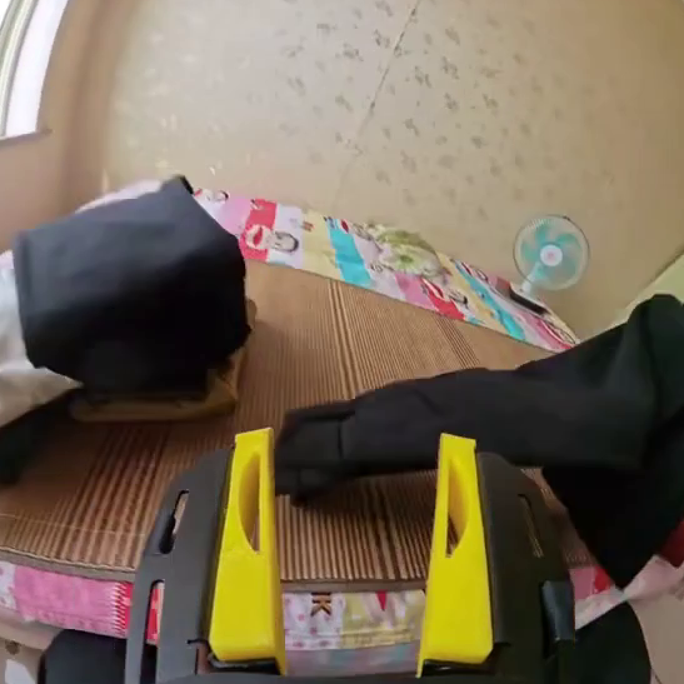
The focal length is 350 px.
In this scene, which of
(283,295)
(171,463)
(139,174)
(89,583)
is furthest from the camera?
(139,174)

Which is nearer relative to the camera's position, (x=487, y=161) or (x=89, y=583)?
(x=89, y=583)

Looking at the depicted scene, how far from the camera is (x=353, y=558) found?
0.346 meters

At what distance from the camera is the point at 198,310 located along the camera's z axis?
1.192ft

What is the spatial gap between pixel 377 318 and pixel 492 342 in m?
0.421

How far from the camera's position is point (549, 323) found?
1.539m

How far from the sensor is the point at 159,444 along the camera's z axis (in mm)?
416

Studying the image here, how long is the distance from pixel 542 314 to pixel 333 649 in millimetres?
1751

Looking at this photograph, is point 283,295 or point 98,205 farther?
point 283,295

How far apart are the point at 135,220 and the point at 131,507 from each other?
0.325 metres

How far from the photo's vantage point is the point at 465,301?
130.4cm

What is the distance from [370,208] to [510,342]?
3.052 feet

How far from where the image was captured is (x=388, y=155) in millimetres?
1559

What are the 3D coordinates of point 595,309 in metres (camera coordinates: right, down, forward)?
(1.661, -0.317, 2.019)

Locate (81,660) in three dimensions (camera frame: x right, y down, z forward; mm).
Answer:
(-270, 282, 190)

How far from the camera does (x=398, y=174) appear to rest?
1603 mm

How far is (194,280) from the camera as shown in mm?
337

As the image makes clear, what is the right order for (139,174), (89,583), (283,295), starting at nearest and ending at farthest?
(89,583) → (283,295) → (139,174)

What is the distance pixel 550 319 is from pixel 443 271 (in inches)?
24.30

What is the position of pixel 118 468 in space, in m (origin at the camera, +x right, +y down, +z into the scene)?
(-0.280, 0.137, 0.366)

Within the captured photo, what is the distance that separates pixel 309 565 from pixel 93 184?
1915 millimetres

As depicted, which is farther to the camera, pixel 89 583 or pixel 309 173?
pixel 309 173

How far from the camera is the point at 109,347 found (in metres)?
0.317
